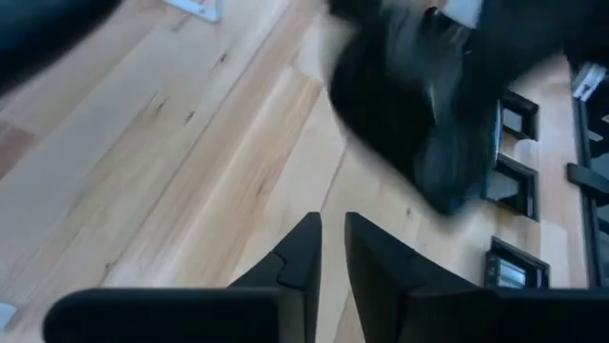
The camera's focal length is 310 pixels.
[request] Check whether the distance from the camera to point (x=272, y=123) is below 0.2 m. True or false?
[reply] false
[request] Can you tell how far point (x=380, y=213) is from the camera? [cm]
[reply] about 27.8 cm
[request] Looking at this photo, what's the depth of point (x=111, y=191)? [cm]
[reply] about 23.0 cm
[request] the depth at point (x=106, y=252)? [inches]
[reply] about 8.4 in
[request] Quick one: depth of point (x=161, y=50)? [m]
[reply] about 0.293 m
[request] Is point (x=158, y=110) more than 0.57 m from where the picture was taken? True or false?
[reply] false
